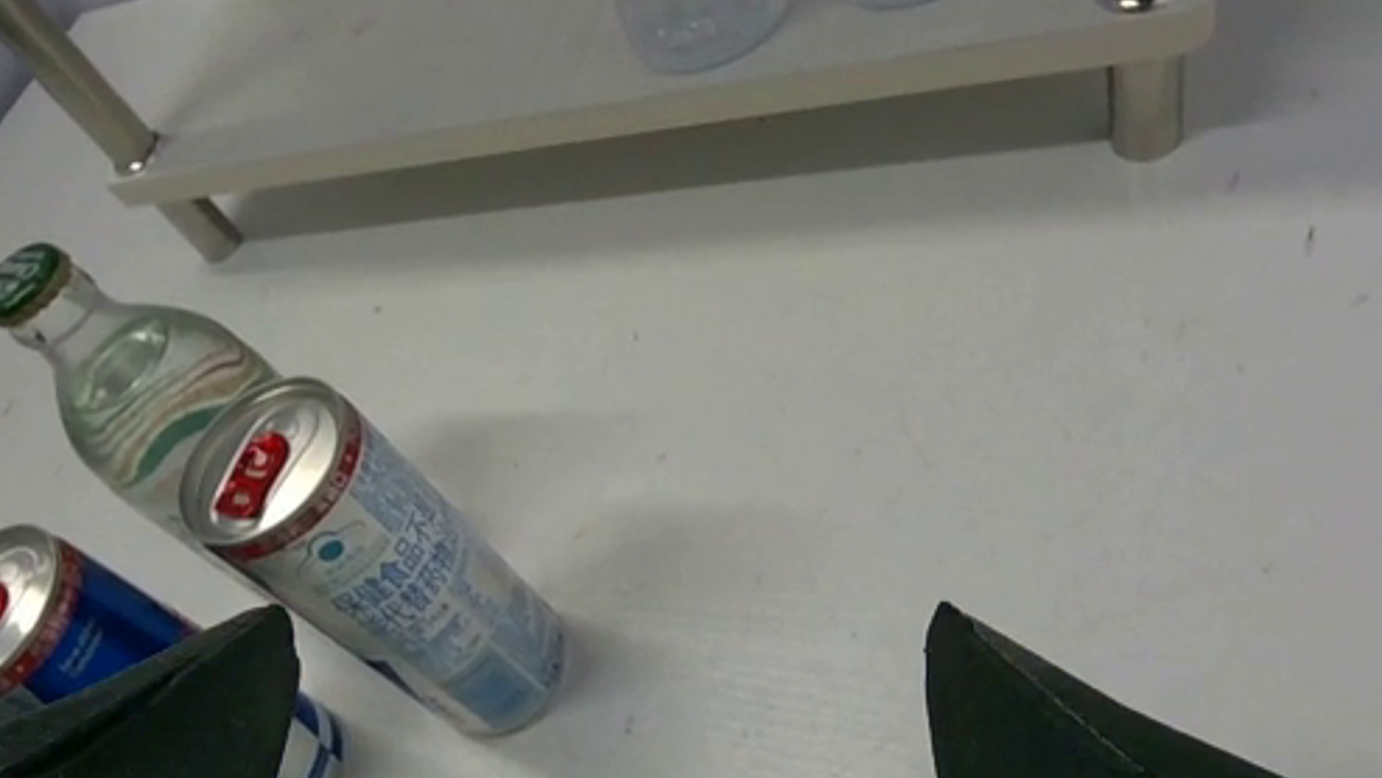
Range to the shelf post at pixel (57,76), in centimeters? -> Somewhere near 50.6 centimeters.
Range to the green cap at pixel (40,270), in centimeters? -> Somewhere near 30.6 centimeters.
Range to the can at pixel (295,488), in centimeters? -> Somewhere near 27.2 centimeters.
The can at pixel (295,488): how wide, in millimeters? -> About 49 millimeters across.
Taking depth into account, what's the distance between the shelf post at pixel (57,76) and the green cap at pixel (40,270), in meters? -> ~0.260 meters
